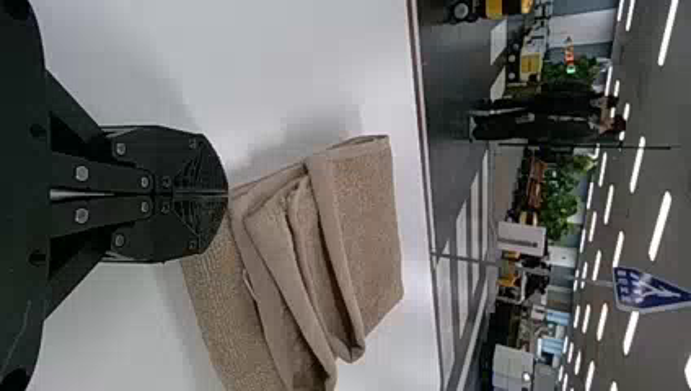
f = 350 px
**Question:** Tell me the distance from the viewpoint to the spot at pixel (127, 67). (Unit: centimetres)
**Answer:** 16.8

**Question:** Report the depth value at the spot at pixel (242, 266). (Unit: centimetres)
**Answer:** 22.5

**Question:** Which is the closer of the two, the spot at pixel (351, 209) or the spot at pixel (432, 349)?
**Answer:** spot at pixel (351, 209)

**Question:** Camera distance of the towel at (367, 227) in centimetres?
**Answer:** 32.1

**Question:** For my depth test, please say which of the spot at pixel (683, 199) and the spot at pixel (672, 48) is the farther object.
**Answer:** spot at pixel (672, 48)

